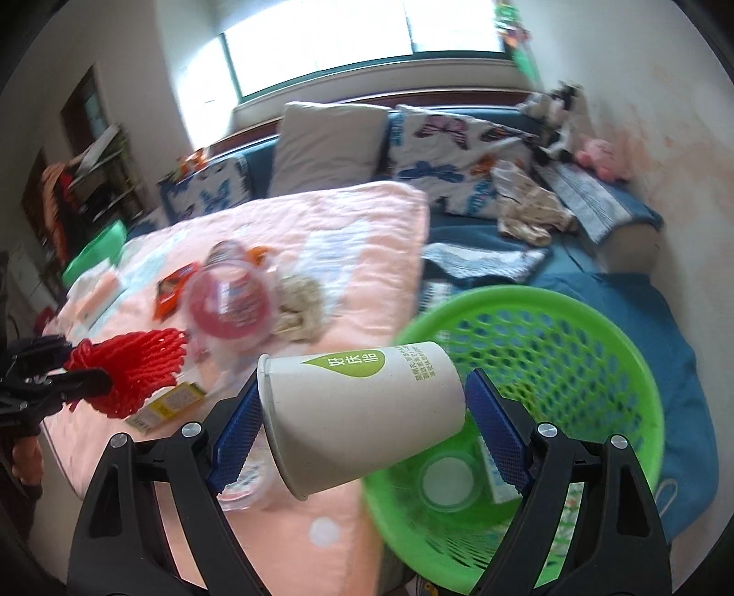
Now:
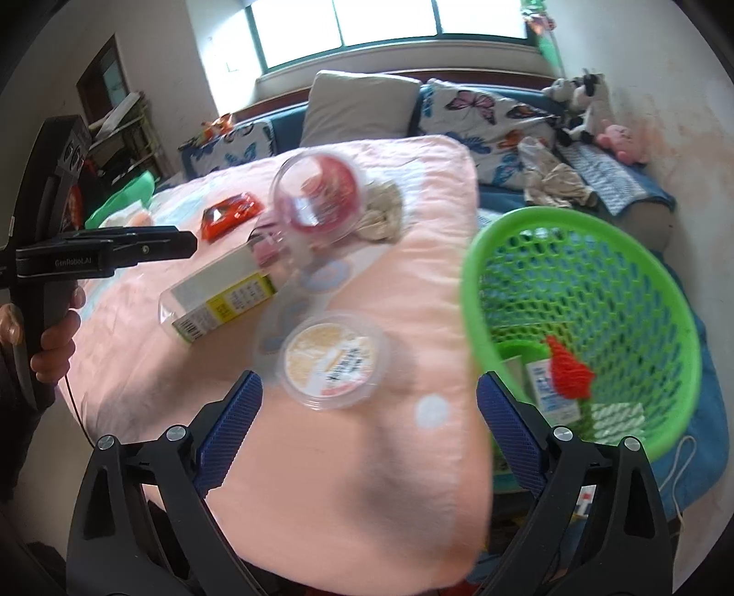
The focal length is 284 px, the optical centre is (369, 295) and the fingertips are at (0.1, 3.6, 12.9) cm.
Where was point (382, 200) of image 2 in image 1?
[297, 300]
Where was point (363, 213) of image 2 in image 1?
[277, 317]
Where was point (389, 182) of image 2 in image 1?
[306, 277]
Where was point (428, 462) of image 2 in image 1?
[318, 572]
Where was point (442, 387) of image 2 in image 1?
[334, 514]
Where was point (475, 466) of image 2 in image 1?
[357, 583]
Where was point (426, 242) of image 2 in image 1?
[344, 345]
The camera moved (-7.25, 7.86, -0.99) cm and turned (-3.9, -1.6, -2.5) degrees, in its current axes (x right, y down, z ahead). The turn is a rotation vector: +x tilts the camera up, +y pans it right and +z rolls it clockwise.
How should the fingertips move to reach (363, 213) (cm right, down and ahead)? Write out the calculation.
Match in image 1: (277, 317)
Lens distortion: small
With the camera's turn undone = (277, 317) rotated by (3.9, 1.6, 2.5) degrees = (285, 294)
Shift in y = 294 - 213 = 81 px
Pixels from centre = 294 - 295 = -1 px
Depth = (focal length * move down - pixels from centre * move ahead) / shift = (284 * 7.86 - (-1) * (-0.99)) / 81 = (2232.24 - 0.99) / 81 = 2231.25 / 81 = 27.5 cm
Right of the camera: about -0.6 cm
Down from the camera: about -8.2 cm
From the fingertips = (right, down, depth) - fingertips = (-0.6, -8.2, 27.5) - (0.1, 3.6, 12.9) = (-0.7, -11.8, 14.6) cm
Between the fingers? no
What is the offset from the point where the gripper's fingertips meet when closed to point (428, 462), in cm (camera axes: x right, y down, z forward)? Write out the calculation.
Match in image 1: (318, 572)
Lens distortion: too large to triangulate
Depth: about 13.9 cm
Right of the camera: about 3.4 cm
Down from the camera: about 9.5 cm
From the fingertips = (right, down, depth) - fingertips = (3.4, 9.5, 13.9) - (0.1, 3.6, 12.9) = (3.3, 5.9, 1.0) cm
Between the fingers? no
